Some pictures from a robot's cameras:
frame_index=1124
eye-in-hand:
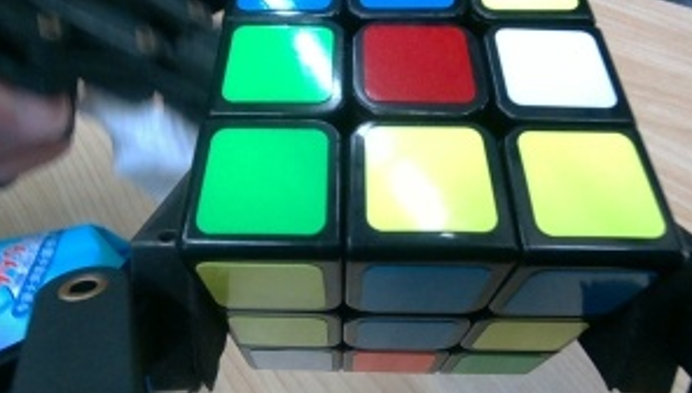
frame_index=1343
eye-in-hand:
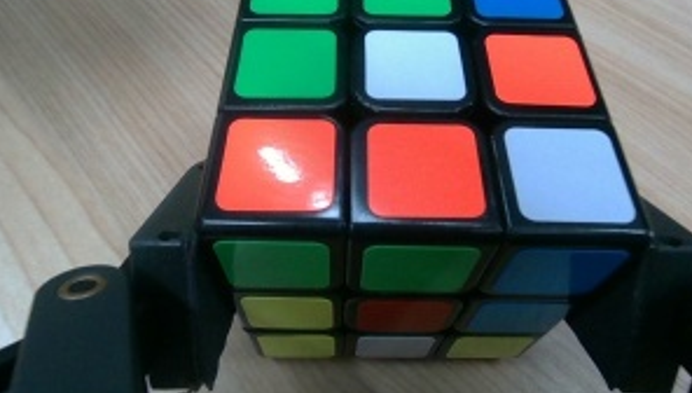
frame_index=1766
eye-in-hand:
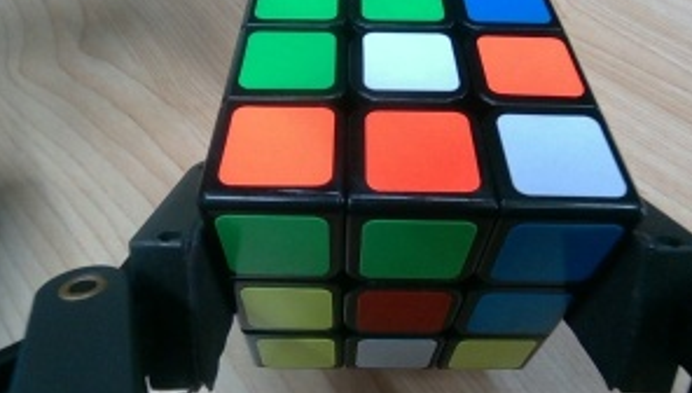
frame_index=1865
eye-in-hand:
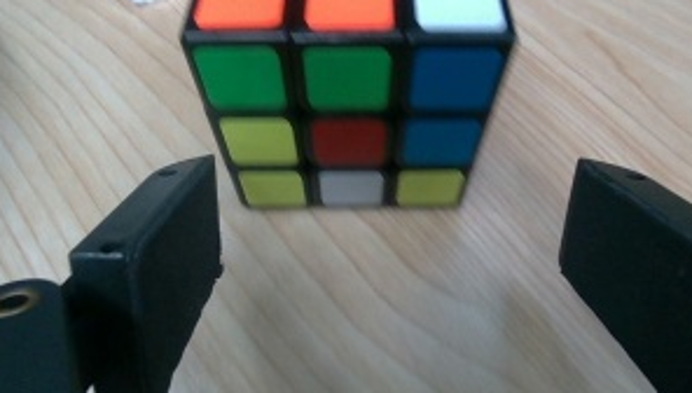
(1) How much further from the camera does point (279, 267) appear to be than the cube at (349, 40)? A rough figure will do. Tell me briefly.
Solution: About 4cm.
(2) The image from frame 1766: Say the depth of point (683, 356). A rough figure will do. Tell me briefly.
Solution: Somewhere near 7cm.
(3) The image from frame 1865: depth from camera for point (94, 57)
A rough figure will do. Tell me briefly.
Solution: Roughly 16cm.
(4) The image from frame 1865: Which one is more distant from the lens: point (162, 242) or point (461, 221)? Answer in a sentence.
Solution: My answer is point (461, 221).
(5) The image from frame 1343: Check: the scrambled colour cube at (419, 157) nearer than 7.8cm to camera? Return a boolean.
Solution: True
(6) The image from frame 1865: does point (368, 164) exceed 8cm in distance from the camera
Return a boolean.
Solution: True
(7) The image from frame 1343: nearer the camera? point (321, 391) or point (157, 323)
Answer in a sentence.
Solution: It's point (157, 323).
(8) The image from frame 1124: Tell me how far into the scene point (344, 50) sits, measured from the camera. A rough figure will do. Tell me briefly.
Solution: Approximately 8cm.
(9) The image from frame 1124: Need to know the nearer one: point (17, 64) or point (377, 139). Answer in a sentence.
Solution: The nearer one is point (377, 139).
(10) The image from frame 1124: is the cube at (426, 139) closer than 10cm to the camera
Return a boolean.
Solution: True
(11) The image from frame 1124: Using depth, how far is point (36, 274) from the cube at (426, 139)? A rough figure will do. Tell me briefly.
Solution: Roughly 16cm in a straight line.
